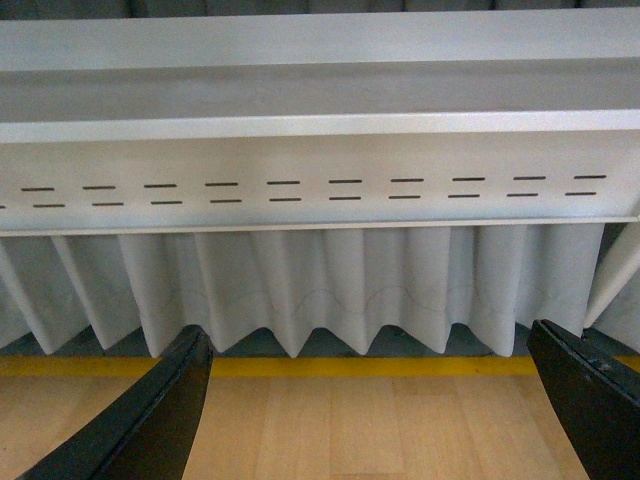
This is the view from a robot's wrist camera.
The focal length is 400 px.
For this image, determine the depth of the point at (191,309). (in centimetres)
Approx. 76.6cm
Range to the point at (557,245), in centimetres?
Approx. 66.3cm
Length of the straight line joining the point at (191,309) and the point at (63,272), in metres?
Approx. 0.259m
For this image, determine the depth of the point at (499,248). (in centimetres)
Approx. 67.8cm
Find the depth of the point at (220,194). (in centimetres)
Approx. 61.4cm
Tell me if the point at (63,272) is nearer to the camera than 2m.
Yes
